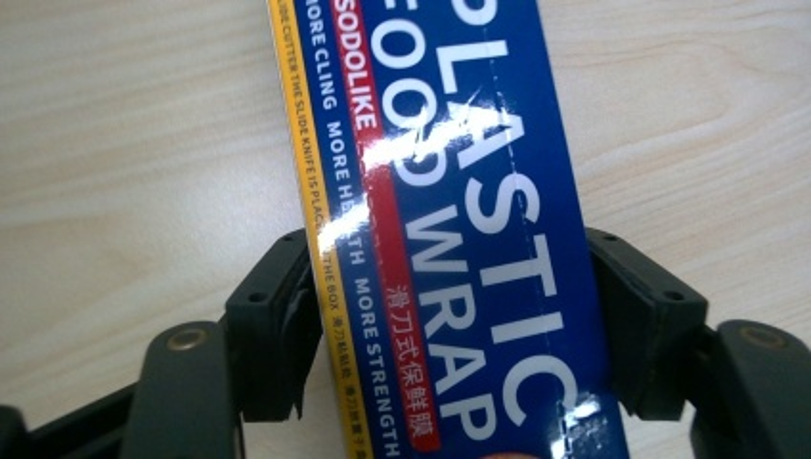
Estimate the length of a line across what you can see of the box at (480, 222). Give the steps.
Physical size ≈ 5.1 cm
Opposite edges: (311, 254), (578, 205)
Apparent size = √((578 - 311)² + (254 - 205)²) = 271 px
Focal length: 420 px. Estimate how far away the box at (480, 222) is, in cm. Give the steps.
Depth = focal length × physical size / apparent size = 420 × 5.1 / 271 = 7.9 cm
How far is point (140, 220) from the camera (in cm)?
12.2
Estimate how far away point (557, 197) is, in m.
0.079
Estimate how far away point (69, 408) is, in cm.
11.8
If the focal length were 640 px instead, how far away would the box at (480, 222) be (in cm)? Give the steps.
Depth = focal length × physical size / apparent size = 640 × 5.1 / 271 = 12.0 cm
